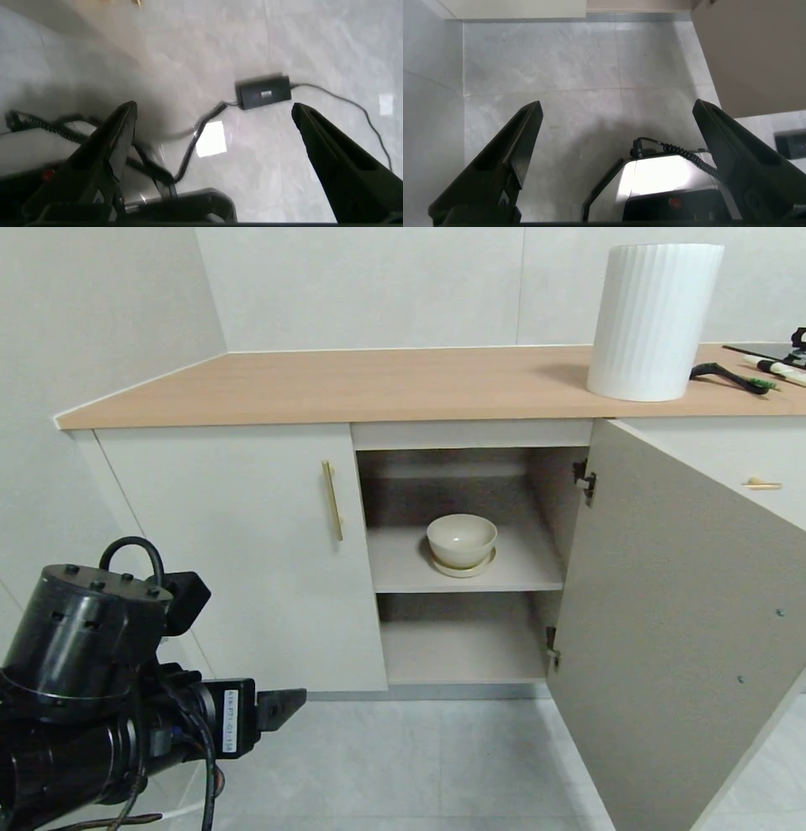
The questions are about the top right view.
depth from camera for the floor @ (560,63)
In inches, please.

About 29.7in from the camera.

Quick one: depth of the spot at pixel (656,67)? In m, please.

About 0.815m.

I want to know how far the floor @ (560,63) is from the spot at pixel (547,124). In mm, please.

The distance is about 225mm.

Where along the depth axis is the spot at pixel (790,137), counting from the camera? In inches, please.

33.3in.

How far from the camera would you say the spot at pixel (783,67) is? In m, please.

Estimated at 0.499m.

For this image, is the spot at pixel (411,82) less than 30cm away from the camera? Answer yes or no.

no

